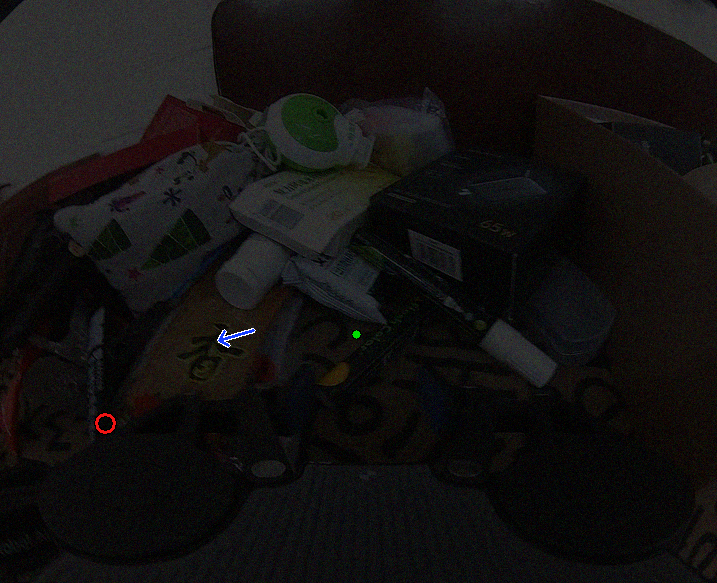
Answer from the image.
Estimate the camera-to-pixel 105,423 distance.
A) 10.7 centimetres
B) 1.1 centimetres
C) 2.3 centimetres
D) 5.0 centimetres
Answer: A)
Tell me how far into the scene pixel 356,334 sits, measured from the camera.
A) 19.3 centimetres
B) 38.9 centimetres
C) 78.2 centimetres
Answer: A)
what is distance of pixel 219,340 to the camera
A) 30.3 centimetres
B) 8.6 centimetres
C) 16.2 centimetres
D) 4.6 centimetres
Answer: C)
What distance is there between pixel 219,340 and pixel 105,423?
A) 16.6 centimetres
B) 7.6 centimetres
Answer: B)
